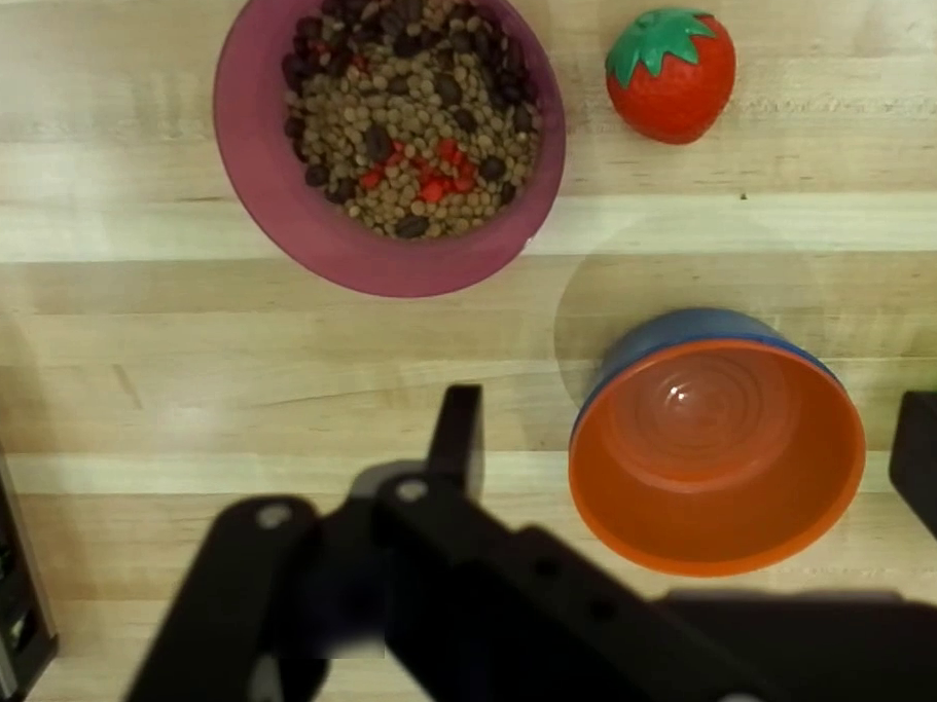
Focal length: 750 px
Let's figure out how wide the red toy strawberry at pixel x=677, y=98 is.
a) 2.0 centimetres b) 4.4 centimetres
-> b
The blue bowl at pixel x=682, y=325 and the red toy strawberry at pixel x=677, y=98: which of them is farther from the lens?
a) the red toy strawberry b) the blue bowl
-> b
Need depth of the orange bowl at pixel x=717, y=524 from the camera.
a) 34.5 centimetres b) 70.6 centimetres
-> a
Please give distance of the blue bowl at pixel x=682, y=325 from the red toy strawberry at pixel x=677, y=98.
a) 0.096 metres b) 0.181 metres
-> a
